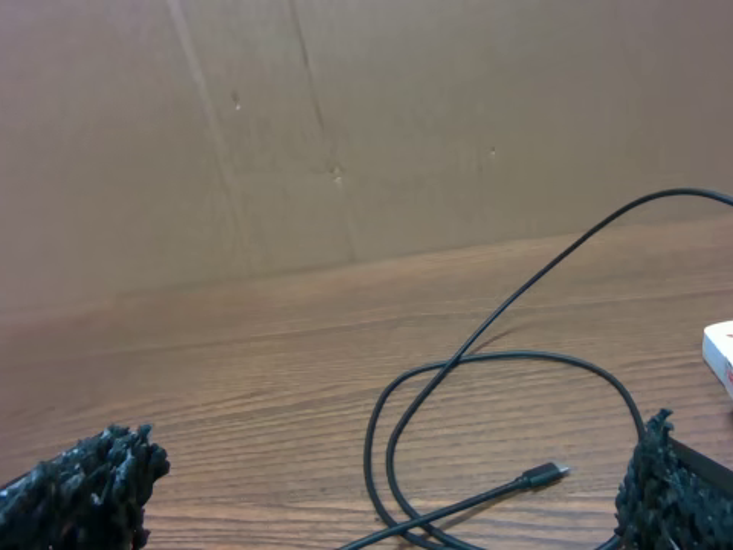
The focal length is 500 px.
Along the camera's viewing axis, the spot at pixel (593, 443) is 12.1 inches out.
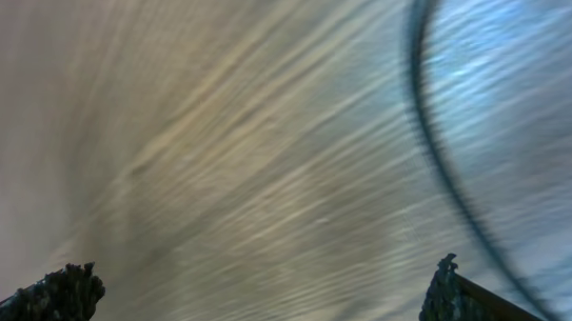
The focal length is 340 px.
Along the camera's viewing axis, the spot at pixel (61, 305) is 2.9 inches out.
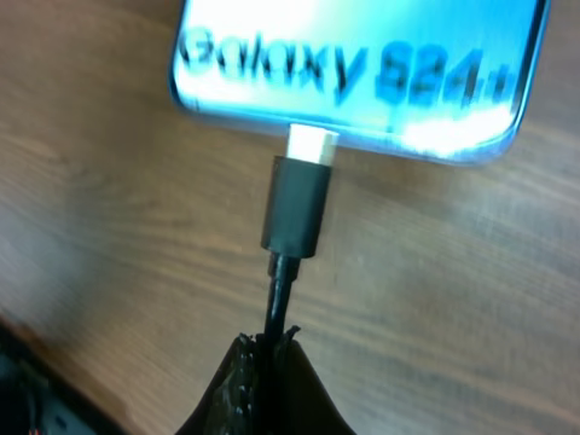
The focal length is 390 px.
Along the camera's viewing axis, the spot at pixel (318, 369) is 11.8 inches out.
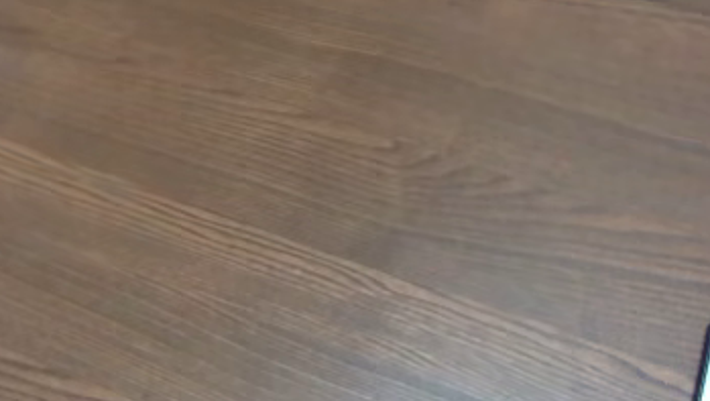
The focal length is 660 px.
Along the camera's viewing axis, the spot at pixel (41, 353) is 18.8 inches out.
